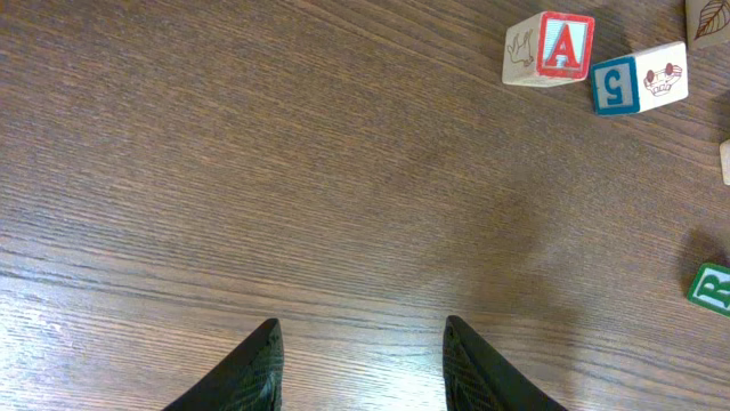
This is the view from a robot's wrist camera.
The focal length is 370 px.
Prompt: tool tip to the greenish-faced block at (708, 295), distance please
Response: roughly 28.4 centimetres

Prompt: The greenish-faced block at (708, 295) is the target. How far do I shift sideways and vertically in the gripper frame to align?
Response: right by 23.6 centimetres, then down by 9.2 centimetres

